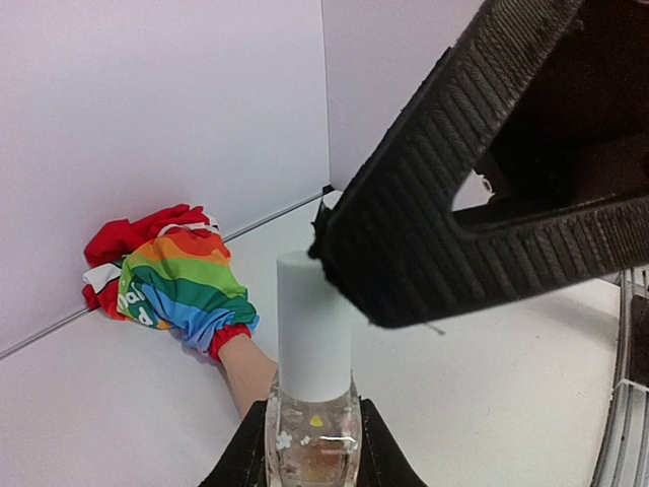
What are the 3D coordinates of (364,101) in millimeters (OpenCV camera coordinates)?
(115, -318, 765)

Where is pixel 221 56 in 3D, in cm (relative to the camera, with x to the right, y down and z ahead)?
(-18.3, -35.2, 59.3)

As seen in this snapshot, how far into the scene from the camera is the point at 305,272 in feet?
0.230

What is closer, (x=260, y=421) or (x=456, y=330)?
(x=260, y=421)

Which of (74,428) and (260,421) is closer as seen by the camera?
(260,421)

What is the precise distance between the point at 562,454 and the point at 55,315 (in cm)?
77.4

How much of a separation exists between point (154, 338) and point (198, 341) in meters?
0.106

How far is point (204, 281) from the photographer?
0.440 m

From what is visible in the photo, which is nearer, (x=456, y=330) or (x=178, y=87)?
(x=456, y=330)

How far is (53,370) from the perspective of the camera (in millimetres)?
381

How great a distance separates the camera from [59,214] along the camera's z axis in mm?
463

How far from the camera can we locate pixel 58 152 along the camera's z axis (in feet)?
1.422

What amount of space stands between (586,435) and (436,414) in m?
0.183

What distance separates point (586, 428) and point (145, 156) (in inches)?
30.00

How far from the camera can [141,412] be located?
338 millimetres

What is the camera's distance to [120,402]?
1.142 feet

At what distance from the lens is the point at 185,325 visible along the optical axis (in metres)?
0.416
